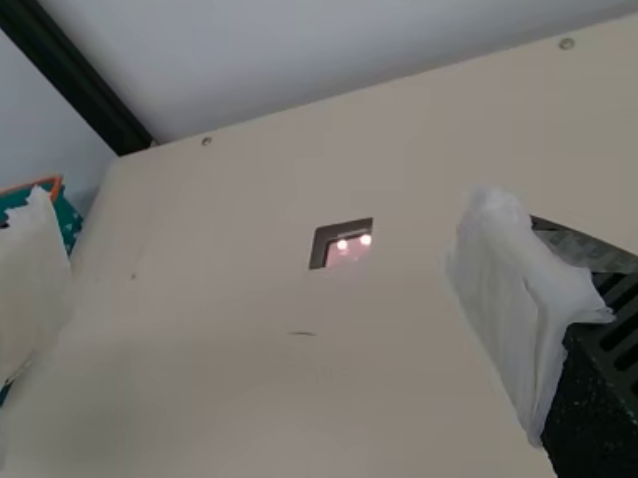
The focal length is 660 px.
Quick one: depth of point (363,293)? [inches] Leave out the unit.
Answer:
23
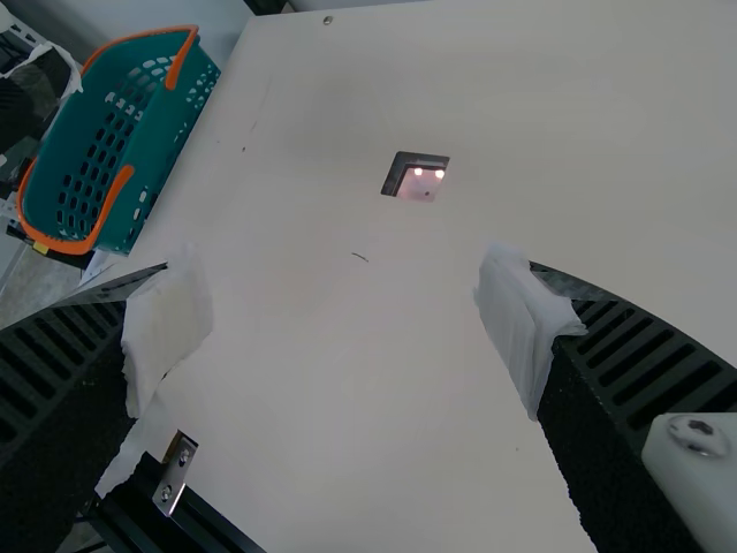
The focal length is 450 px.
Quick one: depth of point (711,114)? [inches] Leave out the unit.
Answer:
13
